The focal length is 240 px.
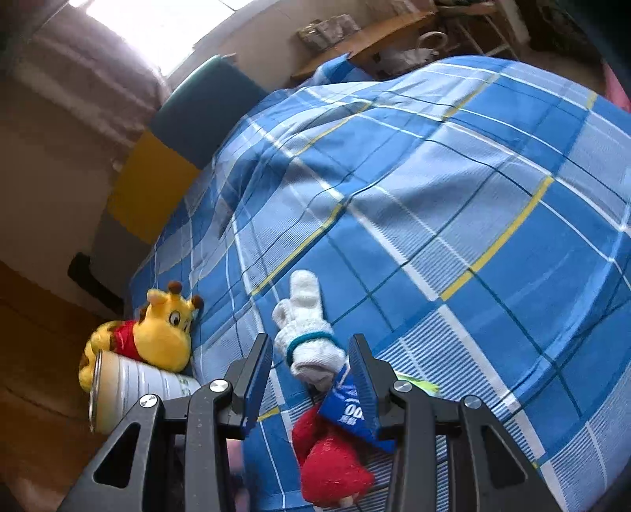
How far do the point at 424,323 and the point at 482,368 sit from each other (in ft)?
0.194

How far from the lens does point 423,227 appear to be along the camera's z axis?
0.200 m

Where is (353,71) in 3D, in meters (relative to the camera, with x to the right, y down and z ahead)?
(0.124, -0.581, 0.503)

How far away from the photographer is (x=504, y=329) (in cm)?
12.4

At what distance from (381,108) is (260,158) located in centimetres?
23.5

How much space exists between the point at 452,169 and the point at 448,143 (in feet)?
0.143

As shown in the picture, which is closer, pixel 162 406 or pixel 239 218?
pixel 162 406

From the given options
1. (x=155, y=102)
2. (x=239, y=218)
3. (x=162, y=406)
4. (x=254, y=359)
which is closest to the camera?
(x=162, y=406)

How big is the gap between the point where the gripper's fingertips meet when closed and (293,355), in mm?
62

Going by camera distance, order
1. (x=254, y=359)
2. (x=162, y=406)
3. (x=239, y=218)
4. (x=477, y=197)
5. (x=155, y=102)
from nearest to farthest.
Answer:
(x=162, y=406)
(x=254, y=359)
(x=477, y=197)
(x=239, y=218)
(x=155, y=102)

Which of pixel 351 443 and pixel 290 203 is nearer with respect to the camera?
pixel 351 443

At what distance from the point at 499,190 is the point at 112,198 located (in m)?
1.141

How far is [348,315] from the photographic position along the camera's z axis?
0.709 ft

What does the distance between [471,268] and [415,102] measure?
0.276m

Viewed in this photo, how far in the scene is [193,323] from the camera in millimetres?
402

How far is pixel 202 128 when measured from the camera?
67.0cm

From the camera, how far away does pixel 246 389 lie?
0.247ft

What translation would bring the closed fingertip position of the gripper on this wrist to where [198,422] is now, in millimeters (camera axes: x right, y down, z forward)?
(-35, 8, -72)

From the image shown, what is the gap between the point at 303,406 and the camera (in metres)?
0.201

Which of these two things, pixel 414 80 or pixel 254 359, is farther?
pixel 414 80

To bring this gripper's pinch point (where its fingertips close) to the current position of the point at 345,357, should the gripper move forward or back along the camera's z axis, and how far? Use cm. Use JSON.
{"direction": "forward", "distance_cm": 5.1}

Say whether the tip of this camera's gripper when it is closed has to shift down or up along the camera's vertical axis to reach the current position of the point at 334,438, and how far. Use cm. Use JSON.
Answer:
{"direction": "down", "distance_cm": 8.9}

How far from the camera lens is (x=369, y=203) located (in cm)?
24.4

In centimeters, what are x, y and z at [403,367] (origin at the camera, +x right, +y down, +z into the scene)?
(7.0, 7.0, 16.4)

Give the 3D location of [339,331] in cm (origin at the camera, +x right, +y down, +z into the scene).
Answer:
(2.7, 5.1, 21.5)

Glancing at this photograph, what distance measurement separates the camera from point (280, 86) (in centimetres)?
87.9

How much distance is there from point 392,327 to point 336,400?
0.073 m
